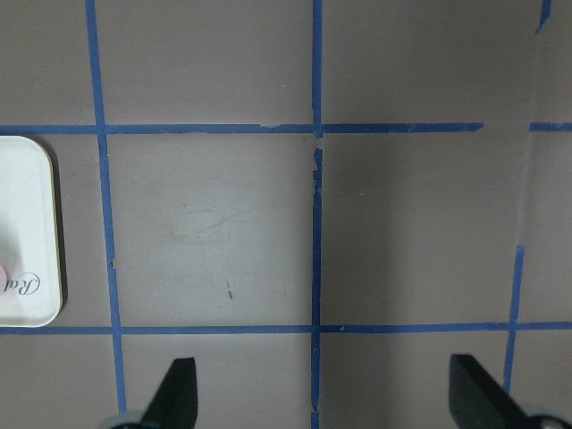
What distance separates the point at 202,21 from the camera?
438 mm

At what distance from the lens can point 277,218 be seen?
0.48m

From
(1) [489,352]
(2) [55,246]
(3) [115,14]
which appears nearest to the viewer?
(3) [115,14]

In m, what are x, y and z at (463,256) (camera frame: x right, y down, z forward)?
(0.206, 0.048, 0.489)

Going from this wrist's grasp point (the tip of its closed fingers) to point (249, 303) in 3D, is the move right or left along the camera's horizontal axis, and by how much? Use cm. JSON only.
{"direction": "left", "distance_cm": 5.9}

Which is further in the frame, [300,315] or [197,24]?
[300,315]

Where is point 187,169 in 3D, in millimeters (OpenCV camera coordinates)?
(-114, -53, 466)

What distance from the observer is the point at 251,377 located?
514 millimetres

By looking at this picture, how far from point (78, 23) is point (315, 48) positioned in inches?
9.96

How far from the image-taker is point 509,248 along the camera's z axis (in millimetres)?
488

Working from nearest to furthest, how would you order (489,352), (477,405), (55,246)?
(477,405), (55,246), (489,352)

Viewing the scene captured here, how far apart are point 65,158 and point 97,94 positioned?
81 millimetres

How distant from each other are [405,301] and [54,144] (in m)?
0.44

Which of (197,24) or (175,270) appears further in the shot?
(175,270)

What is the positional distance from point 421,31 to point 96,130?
0.37 meters

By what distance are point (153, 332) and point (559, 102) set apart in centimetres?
53.8

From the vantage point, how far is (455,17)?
0.44 meters

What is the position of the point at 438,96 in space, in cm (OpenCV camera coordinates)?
(16.4, -13.2, 45.5)

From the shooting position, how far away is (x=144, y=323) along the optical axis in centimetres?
50.0

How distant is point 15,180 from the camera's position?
46.4 cm

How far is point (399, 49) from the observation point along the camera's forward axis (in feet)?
1.46

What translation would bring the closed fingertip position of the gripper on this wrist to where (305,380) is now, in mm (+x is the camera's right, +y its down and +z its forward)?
(8, 147, 355)

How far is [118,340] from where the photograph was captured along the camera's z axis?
503 millimetres

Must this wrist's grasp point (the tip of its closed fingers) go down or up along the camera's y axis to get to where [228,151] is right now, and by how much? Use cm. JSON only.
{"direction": "up", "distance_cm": 13.0}

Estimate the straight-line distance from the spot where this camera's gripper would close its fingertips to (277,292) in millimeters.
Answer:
337

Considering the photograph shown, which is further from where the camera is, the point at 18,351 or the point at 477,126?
the point at 18,351

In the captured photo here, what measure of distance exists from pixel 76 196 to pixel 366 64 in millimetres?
355
